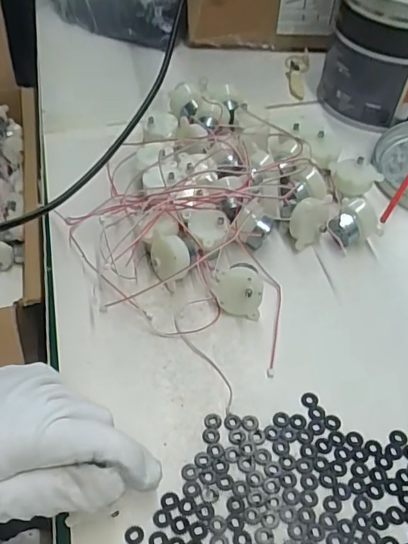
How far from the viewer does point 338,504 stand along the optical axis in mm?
243

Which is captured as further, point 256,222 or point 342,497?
point 256,222

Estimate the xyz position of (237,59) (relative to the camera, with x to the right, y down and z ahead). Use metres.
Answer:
(0.036, -0.223, 0.602)

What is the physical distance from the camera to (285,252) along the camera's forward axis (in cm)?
38.9

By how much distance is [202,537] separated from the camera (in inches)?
8.91

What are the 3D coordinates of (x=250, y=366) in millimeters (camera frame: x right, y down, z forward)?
(31, 67, 311)

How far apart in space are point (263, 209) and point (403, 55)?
0.20 meters

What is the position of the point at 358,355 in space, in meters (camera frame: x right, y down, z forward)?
(0.106, 0.061, 0.318)

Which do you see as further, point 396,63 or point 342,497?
point 396,63

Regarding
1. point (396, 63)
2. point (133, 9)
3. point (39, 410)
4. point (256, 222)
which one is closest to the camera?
point (39, 410)

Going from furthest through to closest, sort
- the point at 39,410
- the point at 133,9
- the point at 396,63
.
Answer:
the point at 133,9, the point at 396,63, the point at 39,410

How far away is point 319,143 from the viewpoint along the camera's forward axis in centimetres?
44.2

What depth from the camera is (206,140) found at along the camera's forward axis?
0.43m

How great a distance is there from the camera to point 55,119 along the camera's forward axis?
0.51 m

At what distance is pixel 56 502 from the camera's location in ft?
0.66

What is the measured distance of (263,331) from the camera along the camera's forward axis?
1.091 feet

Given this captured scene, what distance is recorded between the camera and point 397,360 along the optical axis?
0.32 meters

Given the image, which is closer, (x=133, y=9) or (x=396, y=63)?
(x=396, y=63)

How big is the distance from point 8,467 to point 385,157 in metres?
0.42

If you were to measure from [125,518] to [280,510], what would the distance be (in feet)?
0.29

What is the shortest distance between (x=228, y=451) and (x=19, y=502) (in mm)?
123

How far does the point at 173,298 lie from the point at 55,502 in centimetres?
17.9

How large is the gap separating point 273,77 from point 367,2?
12.6 cm
